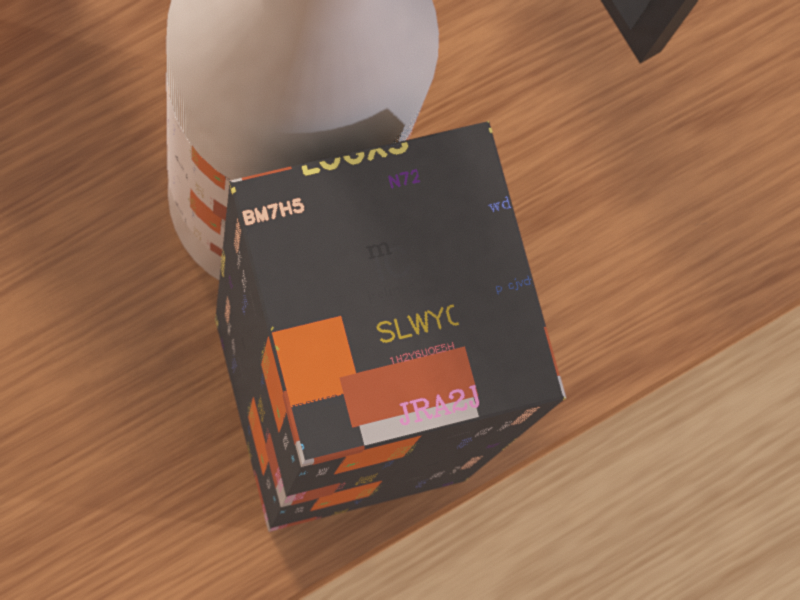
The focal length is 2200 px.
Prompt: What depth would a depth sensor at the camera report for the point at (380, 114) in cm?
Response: 60 centimeters.

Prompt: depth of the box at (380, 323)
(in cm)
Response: 58 centimeters.

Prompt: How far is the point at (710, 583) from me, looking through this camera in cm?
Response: 165 centimeters.

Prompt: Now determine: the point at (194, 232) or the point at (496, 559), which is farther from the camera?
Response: The point at (496, 559).

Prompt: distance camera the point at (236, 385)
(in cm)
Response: 75 centimeters.

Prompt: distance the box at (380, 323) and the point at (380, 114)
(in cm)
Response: 6 centimeters.

